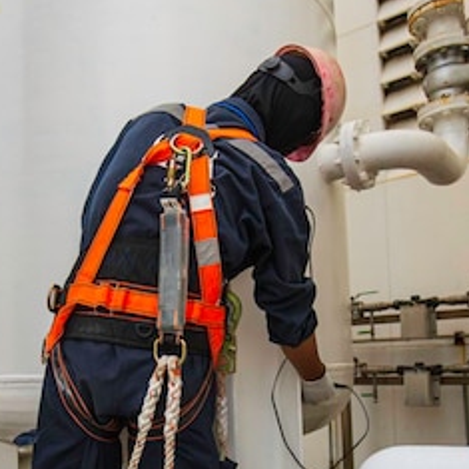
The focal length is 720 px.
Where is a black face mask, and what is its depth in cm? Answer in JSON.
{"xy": [286, 100], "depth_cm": 179.7}
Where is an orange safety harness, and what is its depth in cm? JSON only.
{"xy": [204, 228], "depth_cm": 151.8}
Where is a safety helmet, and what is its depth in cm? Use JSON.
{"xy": [328, 94], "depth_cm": 185.5}
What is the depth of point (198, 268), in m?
1.546
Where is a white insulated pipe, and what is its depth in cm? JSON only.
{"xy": [398, 152], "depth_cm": 222.8}
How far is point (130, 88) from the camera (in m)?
1.906
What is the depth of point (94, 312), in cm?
156.8
